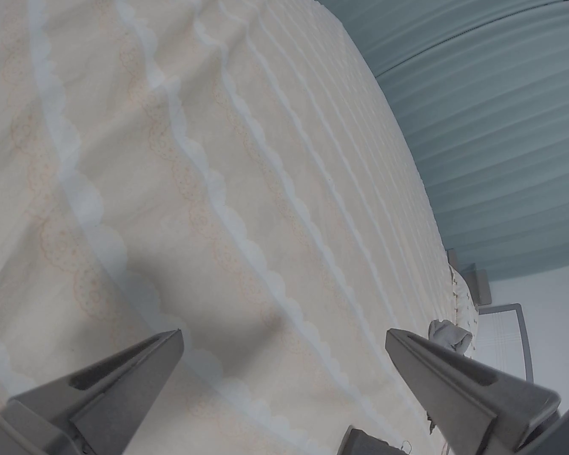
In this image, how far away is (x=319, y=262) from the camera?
21.4cm

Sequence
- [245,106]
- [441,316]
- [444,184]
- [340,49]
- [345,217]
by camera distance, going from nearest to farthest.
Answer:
[245,106]
[345,217]
[340,49]
[441,316]
[444,184]

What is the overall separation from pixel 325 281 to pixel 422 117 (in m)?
1.404

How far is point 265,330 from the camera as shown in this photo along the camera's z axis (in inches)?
5.94

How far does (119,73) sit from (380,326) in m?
0.389

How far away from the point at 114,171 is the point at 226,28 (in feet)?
0.705

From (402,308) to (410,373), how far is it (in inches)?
13.92

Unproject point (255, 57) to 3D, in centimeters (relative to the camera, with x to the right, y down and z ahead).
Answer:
(-3.4, -20.2, 22.1)

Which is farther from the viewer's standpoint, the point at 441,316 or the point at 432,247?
the point at 432,247

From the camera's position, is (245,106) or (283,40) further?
(283,40)

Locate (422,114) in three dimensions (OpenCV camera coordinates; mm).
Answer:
(832, -682, 1115)

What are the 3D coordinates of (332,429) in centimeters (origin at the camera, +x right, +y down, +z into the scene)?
(4.9, 20.4, 17.2)

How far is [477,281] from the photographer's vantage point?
1.324 metres

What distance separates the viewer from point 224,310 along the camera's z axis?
0.134 metres

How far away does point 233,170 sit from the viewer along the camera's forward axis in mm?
164

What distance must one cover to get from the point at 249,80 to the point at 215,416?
0.287 metres

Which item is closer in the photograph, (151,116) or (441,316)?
(151,116)

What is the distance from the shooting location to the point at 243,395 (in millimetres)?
124

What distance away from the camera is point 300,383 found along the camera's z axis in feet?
0.528

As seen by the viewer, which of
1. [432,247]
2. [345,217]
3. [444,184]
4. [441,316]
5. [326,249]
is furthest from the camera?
[444,184]

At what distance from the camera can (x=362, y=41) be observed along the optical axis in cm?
104.9

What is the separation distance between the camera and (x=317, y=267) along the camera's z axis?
0.210m

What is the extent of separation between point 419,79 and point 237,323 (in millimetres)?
1519
